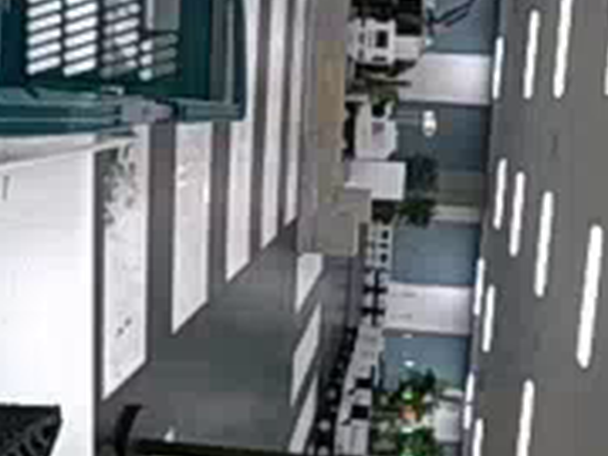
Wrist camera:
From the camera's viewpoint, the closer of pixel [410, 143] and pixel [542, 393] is pixel [542, 393].
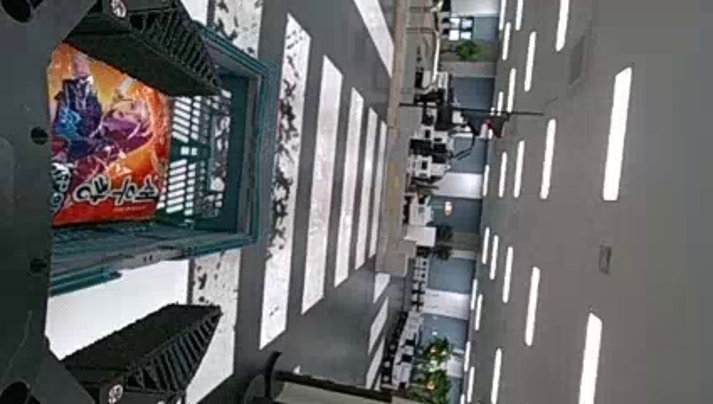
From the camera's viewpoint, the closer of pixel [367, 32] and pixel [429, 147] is pixel [367, 32].
